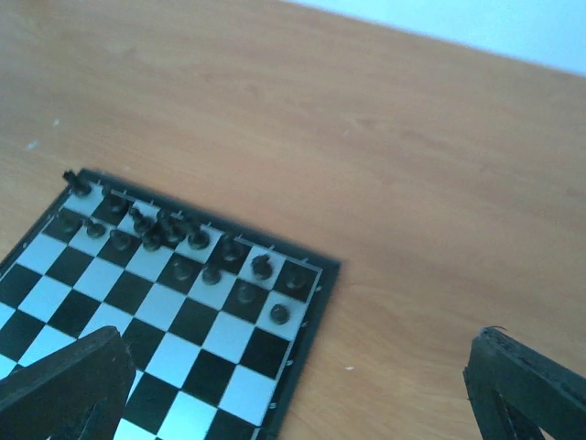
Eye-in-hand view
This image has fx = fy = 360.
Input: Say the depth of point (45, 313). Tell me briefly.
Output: About 29.2 cm.
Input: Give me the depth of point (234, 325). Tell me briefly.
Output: Depth: 28.7 cm.
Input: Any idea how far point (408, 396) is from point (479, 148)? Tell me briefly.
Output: About 27.3 cm.
